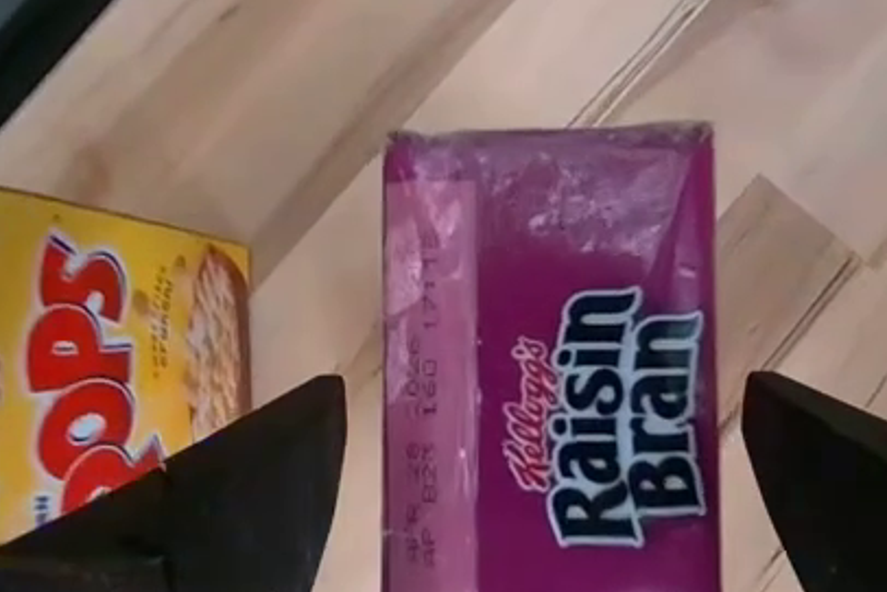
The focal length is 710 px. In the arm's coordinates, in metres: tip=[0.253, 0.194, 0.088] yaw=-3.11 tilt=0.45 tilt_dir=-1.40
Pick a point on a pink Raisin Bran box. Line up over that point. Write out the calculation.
Pink Raisin Bran box: pixel (551, 490)
Spot straight below the gripper: (556, 402)
Offset right in the picture ≈ -0.001 m
Offset up in the picture ≈ -0.008 m
Picture right, in the arm's axes = (cos(yaw), sin(yaw)) = (cos(-3.11), sin(-3.11)) = (-1.000, -0.032)
Picture up, in the arm's axes = (-sin(yaw), cos(yaw)) = (0.032, -1.000)
Move = offset right × picture right + offset up × picture up = -0.001 × (-1.000, -0.032) + (-0.008) × (0.032, -1.000) = (0.001, 0.008) m
Goal = tip + move = (0.253, 0.194) + (0.001, 0.008) = (0.254, 0.202) m
Length of the move = √(0.001² + 0.008²) = 0.008 m
Lined up to begin with (within 0.02 m)? 0.008 < 0.02, so yes
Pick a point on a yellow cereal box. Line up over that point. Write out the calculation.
Yellow cereal box: pixel (14, 326)
Spot straight below the gripper: (556, 402)
Offset right in the picture ≈ -0.090 m
Offset up in the picture ≈ 0.012 m
Picture right, in the arm's axes = (cos(yaw), sin(yaw)) = (cos(-3.11), sin(-3.11)) = (-1.000, -0.032)
Picture up, in the arm's axes = (-sin(yaw), cos(yaw)) = (0.032, -1.000)
Move = offset right × picture right + offset up × picture up = -0.090 × (-1.000, -0.032) + 0.012 × (0.032, -1.000) = (0.090, -0.009) m
Goal = tip + move = (0.253, 0.194) + (0.090, -0.009) = (0.343, 0.185) m
Length of the move = √(0.090² + (-0.009)²) = 0.090 m
Lined up to begin with (within 0.02 m)? 0.090 ≥ 0.02, so no
